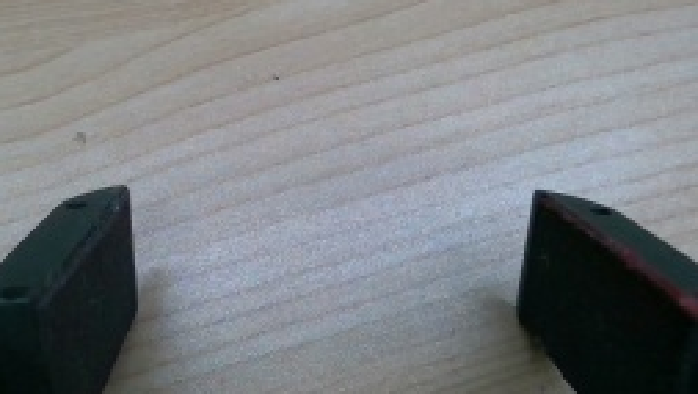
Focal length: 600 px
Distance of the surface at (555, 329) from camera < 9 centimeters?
no

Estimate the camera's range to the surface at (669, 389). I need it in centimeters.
8.6 centimeters

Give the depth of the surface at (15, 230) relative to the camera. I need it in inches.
6.4 inches

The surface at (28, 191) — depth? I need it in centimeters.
16.9 centimeters

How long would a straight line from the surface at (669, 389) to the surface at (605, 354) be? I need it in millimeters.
15 millimeters

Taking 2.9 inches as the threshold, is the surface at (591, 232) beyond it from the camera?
yes

